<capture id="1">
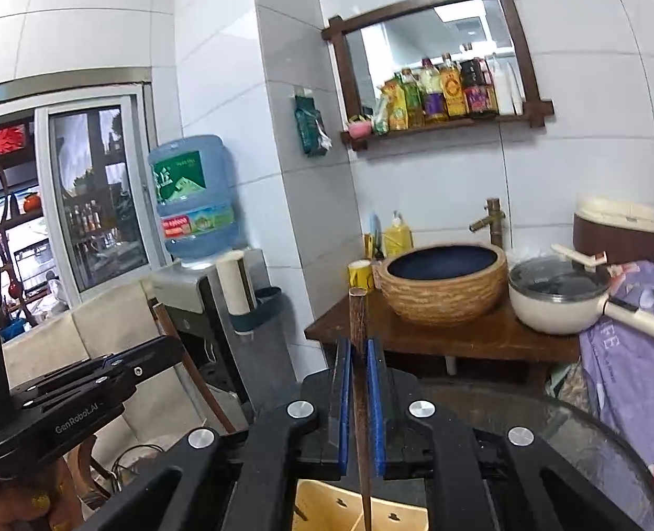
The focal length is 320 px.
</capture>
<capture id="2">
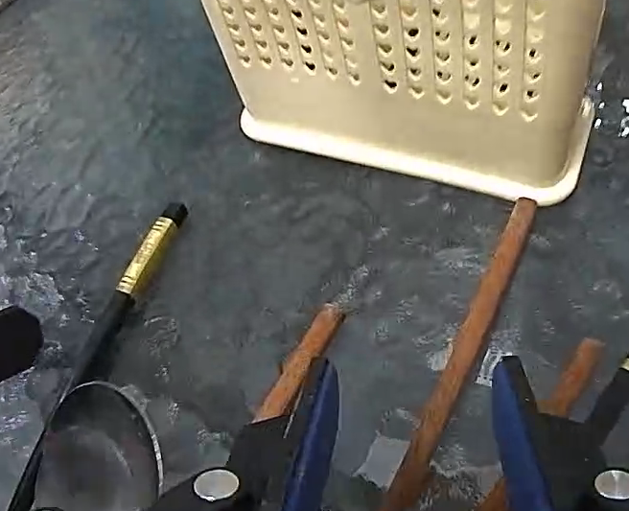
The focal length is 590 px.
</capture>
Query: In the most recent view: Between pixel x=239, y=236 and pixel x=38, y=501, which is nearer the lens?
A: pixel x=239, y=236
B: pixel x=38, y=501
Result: B: pixel x=38, y=501
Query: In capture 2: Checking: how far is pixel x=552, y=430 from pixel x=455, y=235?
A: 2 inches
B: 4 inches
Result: B: 4 inches
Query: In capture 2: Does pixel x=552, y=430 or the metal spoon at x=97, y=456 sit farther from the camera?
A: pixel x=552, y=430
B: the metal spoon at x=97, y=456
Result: B: the metal spoon at x=97, y=456
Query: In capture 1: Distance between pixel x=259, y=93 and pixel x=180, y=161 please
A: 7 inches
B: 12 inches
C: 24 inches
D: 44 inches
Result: B: 12 inches
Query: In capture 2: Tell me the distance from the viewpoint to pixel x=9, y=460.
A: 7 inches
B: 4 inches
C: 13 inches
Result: A: 7 inches
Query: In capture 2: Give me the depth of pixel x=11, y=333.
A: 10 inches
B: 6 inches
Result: B: 6 inches
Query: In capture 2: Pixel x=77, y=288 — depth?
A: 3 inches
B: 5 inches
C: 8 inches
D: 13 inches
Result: C: 8 inches
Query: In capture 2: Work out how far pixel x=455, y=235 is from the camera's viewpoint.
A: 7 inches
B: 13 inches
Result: A: 7 inches
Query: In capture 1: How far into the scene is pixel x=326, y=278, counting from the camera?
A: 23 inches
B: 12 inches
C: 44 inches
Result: C: 44 inches
